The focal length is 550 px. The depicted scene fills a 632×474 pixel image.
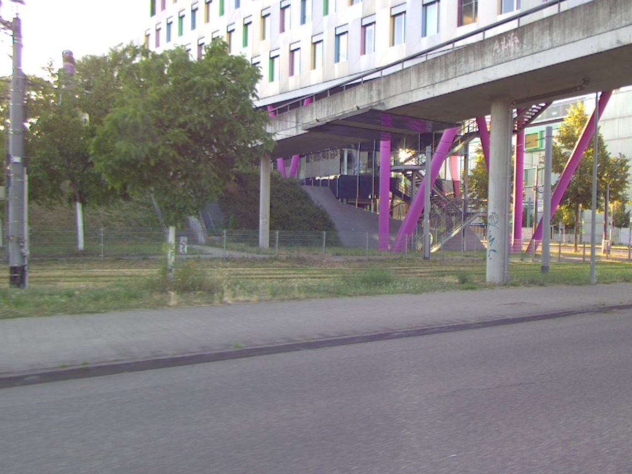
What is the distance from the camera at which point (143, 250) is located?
1025 inches

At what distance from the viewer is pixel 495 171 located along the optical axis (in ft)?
58.3

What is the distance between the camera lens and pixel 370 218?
45.1 metres

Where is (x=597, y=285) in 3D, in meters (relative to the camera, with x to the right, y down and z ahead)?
(8.84, 1.47, 16.98)

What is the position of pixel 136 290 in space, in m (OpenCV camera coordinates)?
(-3.72, 1.07, 11.50)

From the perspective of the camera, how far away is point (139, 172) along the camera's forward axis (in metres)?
12.0

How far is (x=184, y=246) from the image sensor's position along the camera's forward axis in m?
27.1

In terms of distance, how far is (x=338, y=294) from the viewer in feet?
40.7

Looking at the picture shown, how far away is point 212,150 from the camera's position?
1343 centimetres

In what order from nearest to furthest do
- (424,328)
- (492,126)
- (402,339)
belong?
(402,339) < (424,328) < (492,126)

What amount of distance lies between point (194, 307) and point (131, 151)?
3.37 meters

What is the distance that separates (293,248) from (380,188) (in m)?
9.39

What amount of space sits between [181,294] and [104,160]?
10.3ft

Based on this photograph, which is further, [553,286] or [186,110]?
[553,286]

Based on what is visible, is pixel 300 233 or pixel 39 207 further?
pixel 300 233

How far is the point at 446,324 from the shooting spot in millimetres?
9628

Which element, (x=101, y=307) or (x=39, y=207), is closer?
(x=101, y=307)

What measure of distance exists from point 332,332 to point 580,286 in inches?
452

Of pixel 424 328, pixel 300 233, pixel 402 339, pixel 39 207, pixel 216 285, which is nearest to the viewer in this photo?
pixel 402 339

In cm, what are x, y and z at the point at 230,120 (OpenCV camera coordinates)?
(-184, -242, 1191)

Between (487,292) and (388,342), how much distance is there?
6.85m

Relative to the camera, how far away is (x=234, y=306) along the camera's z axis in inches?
407

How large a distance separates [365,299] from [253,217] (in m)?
27.5
